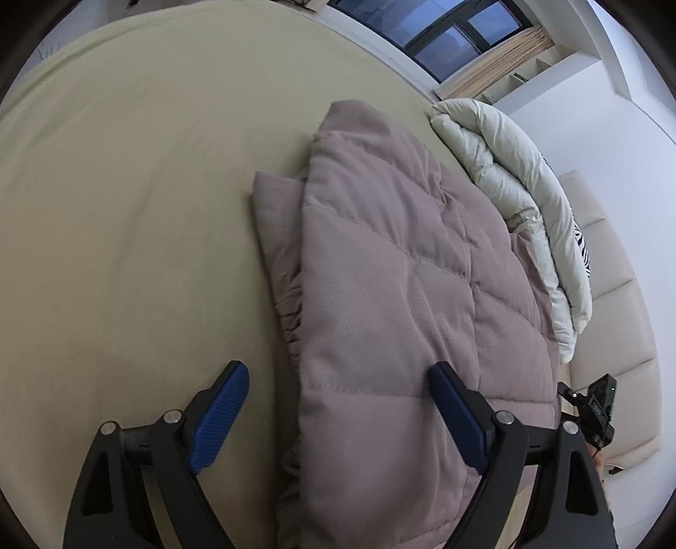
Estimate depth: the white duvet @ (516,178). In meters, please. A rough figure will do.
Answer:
About 0.61 m
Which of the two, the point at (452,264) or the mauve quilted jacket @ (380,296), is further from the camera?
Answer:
The point at (452,264)
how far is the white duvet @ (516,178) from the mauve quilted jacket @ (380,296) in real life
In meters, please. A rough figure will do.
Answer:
About 0.81 m
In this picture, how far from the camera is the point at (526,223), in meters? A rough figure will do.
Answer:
About 0.59 m
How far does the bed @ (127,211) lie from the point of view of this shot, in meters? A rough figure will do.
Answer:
About 0.10 m
